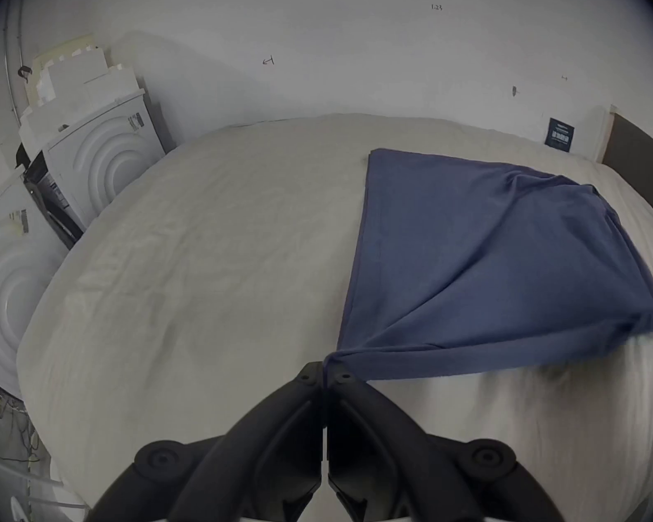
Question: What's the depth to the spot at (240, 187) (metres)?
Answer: around 0.422m

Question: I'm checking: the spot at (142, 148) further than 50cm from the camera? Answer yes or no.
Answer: yes

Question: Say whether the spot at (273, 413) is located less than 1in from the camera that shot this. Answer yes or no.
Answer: no

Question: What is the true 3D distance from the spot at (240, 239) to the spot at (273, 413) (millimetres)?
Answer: around 282mm

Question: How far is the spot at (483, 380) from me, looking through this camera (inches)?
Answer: around 6.3in

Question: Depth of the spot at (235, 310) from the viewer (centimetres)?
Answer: around 23.8cm

